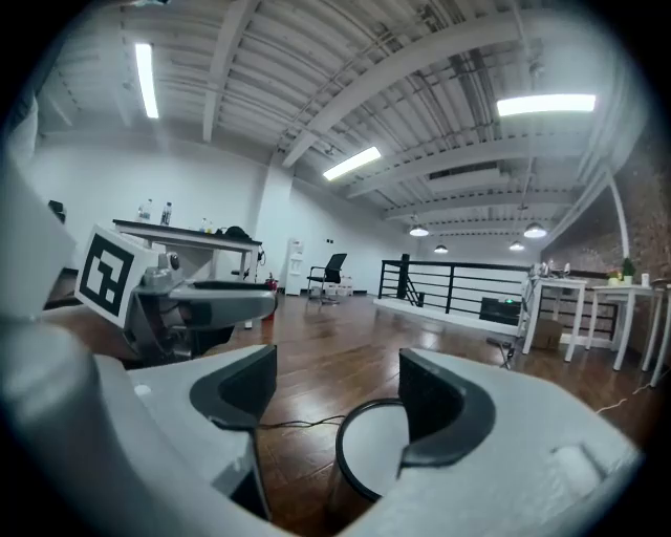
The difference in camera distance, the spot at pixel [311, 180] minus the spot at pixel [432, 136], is 157 centimeters.
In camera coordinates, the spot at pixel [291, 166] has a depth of 294 centimeters.
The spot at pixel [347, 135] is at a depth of 229 centimeters.
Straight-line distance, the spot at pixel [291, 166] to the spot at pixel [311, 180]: 66 centimeters.
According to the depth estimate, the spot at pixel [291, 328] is 139 centimeters from the camera.
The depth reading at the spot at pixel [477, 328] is 180 centimeters.
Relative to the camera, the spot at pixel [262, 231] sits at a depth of 279 centimeters.
